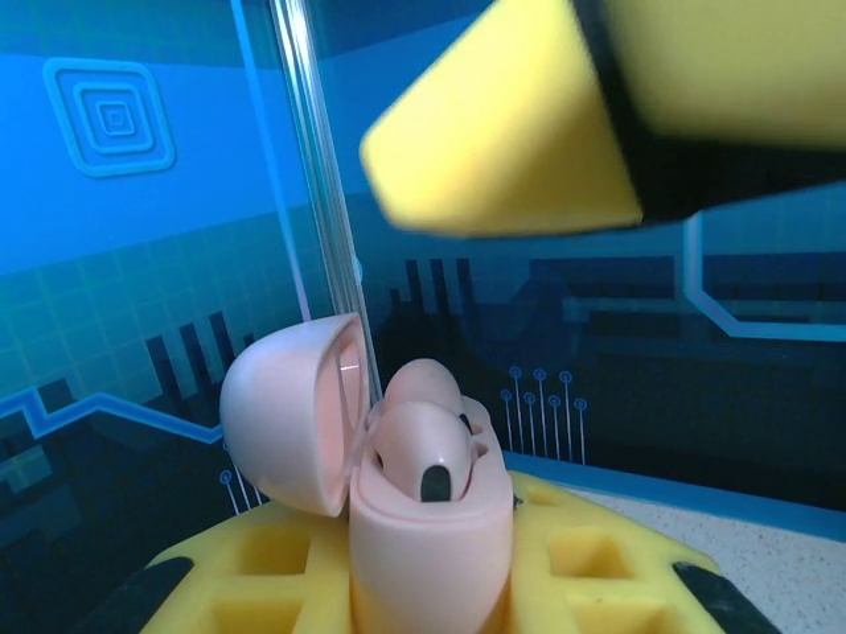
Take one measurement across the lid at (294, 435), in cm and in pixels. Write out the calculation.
Real span ≈ 2.5 cm
Edge pixels: (294, 326), (294, 506)
Span in pixels = 506 - 326 = 180 px
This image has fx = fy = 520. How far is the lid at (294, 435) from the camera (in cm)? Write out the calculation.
Depth = focal length × real span / span in pixels = 520 × 2.5 / 180 = 7.2 cm
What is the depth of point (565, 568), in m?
0.07
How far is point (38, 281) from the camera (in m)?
0.49
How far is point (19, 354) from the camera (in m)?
0.48
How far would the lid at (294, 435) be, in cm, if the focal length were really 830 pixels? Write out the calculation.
Depth = focal length × real span / span in pixels = 830 × 2.5 / 180 = 11.5 cm
